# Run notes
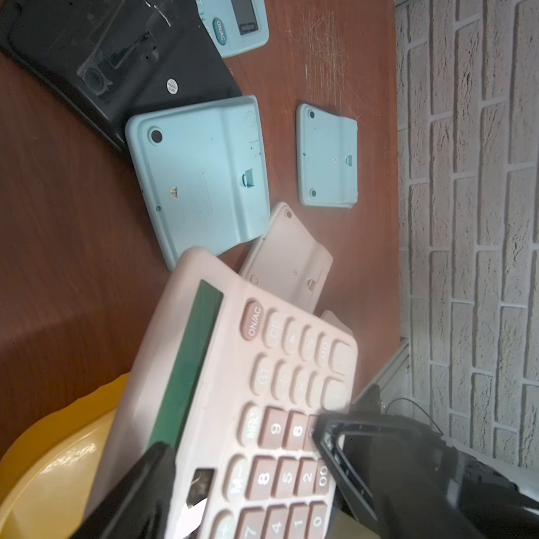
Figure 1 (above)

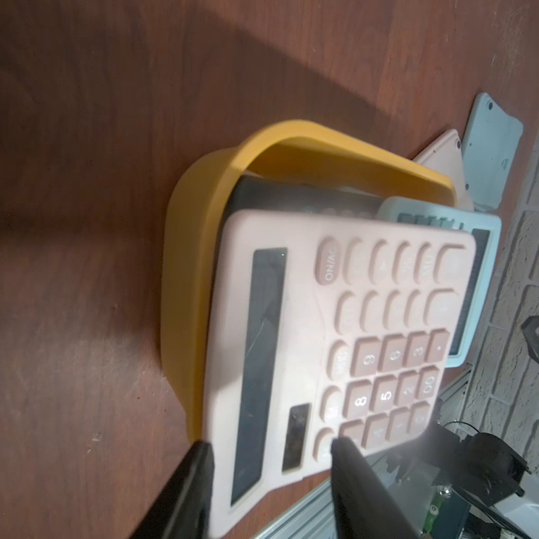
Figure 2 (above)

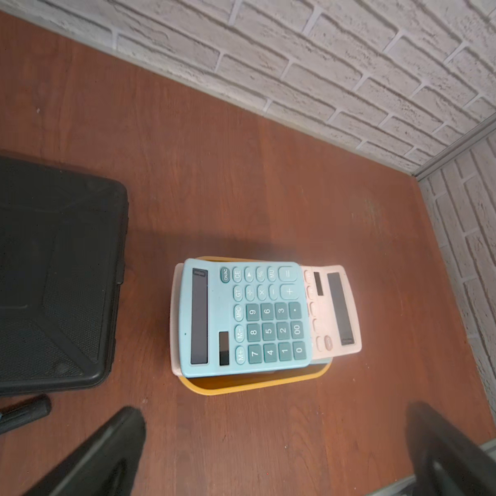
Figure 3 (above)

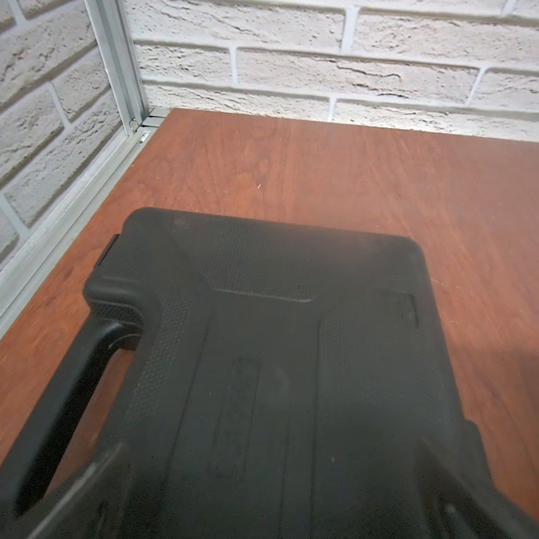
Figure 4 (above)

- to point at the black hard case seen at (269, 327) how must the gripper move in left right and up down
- Left: 0.2 cm and up: 0.4 cm
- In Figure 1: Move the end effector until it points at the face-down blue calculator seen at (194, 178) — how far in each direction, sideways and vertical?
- Left: 6.6 cm and up: 4.4 cm
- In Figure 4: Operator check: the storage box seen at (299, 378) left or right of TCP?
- Right
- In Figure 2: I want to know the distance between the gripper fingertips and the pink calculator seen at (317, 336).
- 4.2 cm
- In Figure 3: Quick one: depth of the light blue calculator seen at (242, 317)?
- 32.4 cm
